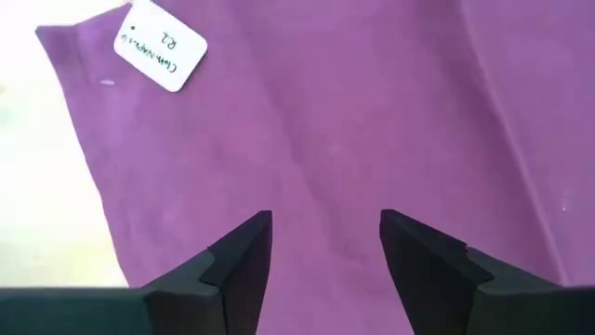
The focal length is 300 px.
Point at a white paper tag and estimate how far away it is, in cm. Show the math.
Position in the image: (160, 46)
Endpoints: (139, 70), (176, 18)
Span in the image = √((176 - 139)² + (70 - 18)²) = 64 px
Actual span ≈ 3.6 cm
Depth = focal length · actual span / span in the image = 300 · 3.6 / 64 = 16.9 cm
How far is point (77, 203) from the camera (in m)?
0.18
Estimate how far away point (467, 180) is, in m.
0.16
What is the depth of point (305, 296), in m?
0.17
